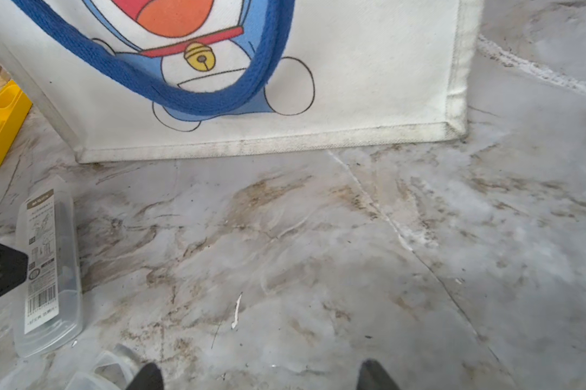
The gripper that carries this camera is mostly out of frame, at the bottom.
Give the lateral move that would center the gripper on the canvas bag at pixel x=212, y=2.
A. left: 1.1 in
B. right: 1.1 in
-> A
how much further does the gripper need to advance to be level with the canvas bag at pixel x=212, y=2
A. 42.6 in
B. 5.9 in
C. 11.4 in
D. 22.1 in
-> B
